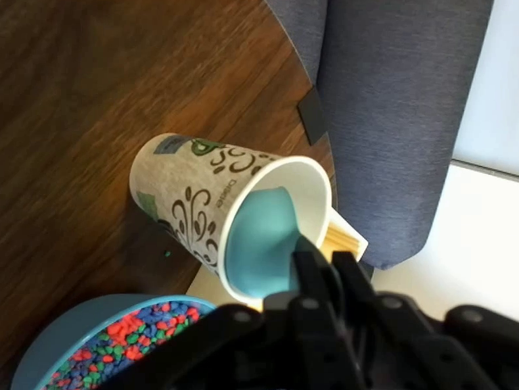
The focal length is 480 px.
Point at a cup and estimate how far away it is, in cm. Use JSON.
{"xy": [195, 175], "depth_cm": 26.5}
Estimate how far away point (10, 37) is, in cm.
24.4
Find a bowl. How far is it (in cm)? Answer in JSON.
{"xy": [75, 331], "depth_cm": 27.5}
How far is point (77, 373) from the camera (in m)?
0.331
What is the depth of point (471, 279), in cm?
159.3
